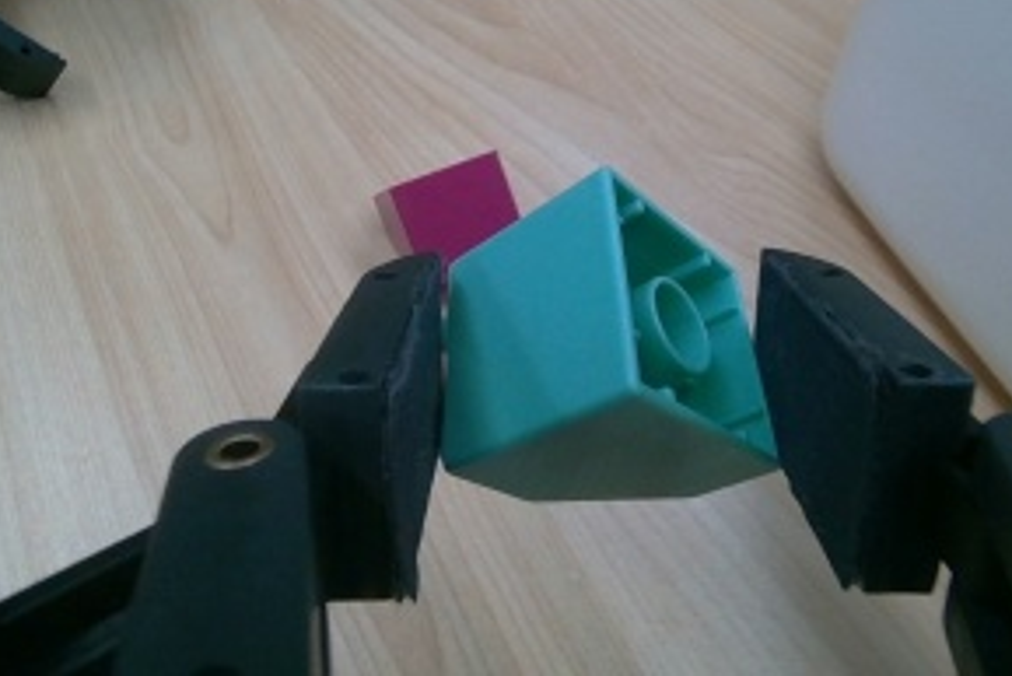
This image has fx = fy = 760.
Prompt: Regarding the picture, is the small teal block @ (604, 380) down or up from the magenta block @ (449, 208)?
Response: Down.

Prompt: Suppose the magenta block @ (449, 208) doesn't move. Would the small teal block @ (604, 380) have to travel farther from the camera or closer to the camera to reach it?
Response: Farther.

Prompt: In image coordinates, is the magenta block @ (449, 208) located right or left of the small teal block @ (604, 380)?
Response: Left.

Prompt: Is the small teal block @ (604, 380) too wide to go between the gripper's fingers at their full opening of 2 cm?
Response: Yes.

